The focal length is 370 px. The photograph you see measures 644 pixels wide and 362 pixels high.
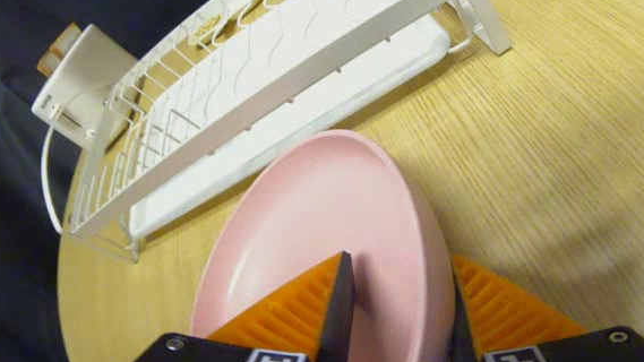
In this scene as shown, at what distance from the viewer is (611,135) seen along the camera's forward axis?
0.434 feet

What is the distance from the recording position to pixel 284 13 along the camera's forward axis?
0.357m

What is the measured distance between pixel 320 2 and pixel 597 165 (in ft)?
1.004

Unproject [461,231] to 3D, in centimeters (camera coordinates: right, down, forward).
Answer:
(6.2, 2.8, 16.1)

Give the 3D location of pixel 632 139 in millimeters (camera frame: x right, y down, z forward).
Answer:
(139, -14, 125)

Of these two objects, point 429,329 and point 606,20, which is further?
point 606,20

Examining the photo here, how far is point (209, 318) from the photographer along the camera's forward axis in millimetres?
208

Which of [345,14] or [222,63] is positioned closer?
[345,14]

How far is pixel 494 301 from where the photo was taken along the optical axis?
10.4 cm

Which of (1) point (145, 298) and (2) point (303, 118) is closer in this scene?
(2) point (303, 118)

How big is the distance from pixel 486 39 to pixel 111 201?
0.281 m

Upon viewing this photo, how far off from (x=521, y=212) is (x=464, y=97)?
0.083 metres

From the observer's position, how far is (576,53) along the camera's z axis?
0.516 ft

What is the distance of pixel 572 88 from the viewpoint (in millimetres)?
153

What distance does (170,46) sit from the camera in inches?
15.07

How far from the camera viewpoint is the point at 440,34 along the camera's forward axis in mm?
196

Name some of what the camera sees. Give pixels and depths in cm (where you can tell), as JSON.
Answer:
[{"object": "white wire dish rack", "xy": [268, 71]}, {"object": "pink plate", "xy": [325, 252]}, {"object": "white box", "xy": [82, 83], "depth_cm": 44.1}]

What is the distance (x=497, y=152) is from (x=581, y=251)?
0.231 feet
